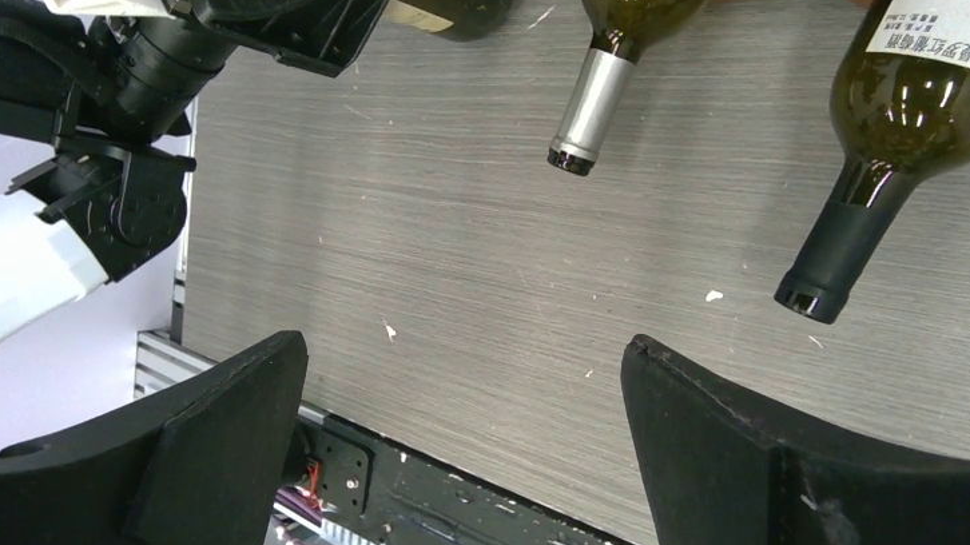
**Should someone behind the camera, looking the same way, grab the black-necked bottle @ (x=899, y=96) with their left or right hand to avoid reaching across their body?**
right

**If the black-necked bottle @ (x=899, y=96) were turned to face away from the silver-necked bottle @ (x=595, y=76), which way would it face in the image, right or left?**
right

